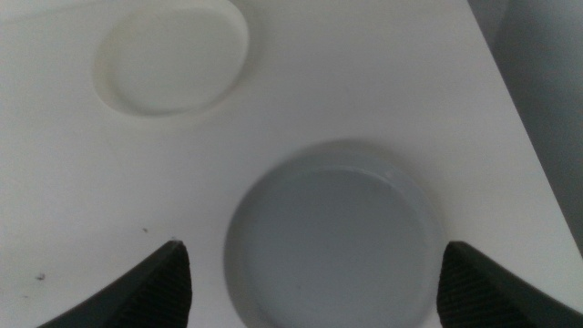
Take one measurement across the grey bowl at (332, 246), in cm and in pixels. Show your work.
Real size ≈ 19.0 cm
Edges: (227, 234), (444, 234)
Size in pixels = 444 - 227 = 217 px
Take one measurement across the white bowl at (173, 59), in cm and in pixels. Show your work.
Real size ≈ 18.0 cm
Edges: (95, 58), (246, 58)
Size in pixels = 246 - 95 = 151 px
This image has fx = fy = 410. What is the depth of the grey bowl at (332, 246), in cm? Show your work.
Distance = focal length * real size / size in pixels = 410 * 19.0 / 217 = 35.9 cm
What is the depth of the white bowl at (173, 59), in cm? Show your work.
Distance = focal length * real size / size in pixels = 410 * 18.0 / 151 = 48.9 cm
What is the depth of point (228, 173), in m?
0.41
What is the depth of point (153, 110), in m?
0.45
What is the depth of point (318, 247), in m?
0.36
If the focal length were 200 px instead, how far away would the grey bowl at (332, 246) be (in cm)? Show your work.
Distance = focal length * real size / size in pixels = 200 * 19.0 / 217 = 17.5 cm
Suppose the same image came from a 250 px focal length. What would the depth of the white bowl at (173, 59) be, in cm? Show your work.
Distance = focal length * real size / size in pixels = 250 * 18.0 / 151 = 29.8 cm
